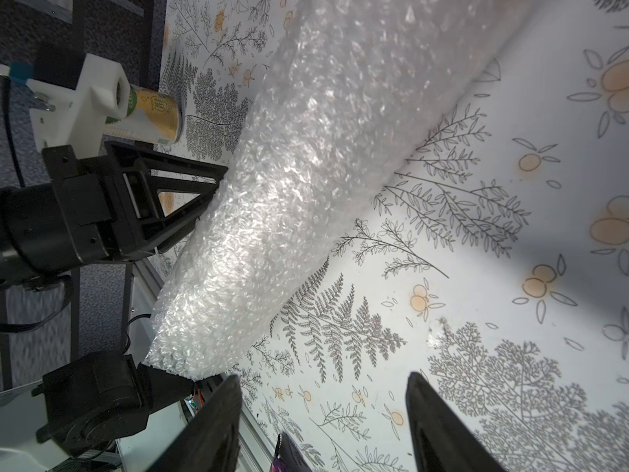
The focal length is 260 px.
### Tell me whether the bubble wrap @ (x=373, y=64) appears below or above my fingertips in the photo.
above

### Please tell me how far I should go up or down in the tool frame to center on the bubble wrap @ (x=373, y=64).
up by 9.9 cm

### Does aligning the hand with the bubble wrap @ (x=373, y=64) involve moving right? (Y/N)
Y

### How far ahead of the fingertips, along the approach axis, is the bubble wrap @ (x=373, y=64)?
~6.8 cm

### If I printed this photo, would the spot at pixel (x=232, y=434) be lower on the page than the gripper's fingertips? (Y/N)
Y

